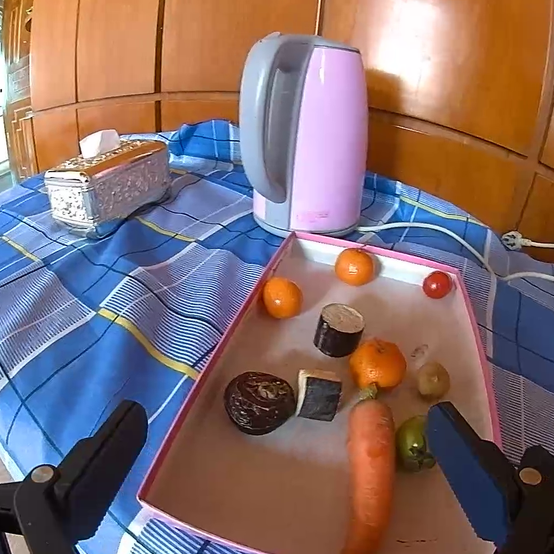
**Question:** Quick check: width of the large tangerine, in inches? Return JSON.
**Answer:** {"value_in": 1.6}

